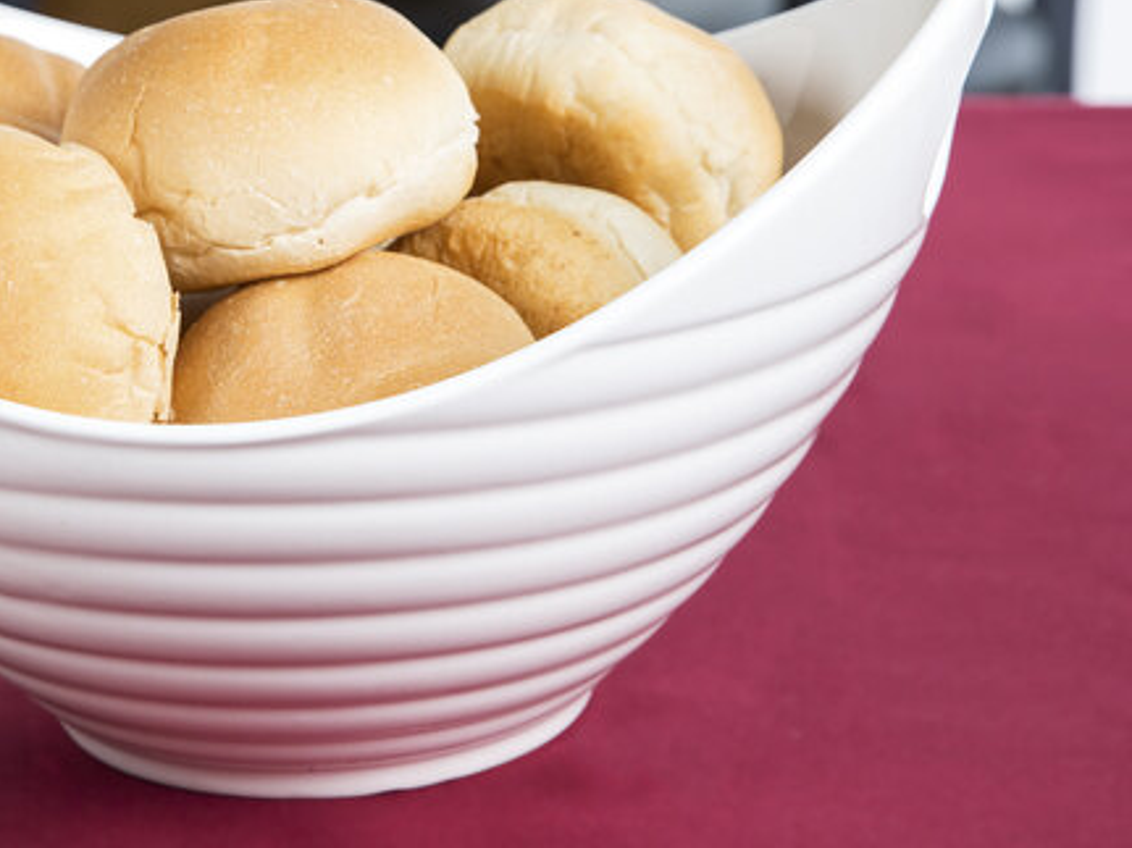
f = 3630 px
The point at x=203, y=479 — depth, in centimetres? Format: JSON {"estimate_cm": 59.8}
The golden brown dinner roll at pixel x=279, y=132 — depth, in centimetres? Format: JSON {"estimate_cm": 66.8}
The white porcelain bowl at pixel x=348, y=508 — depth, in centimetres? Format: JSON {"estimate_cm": 60.4}
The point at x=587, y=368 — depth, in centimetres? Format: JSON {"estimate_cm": 60.5}
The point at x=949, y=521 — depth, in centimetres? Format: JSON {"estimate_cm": 77.1}
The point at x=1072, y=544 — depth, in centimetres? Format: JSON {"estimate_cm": 75.8}
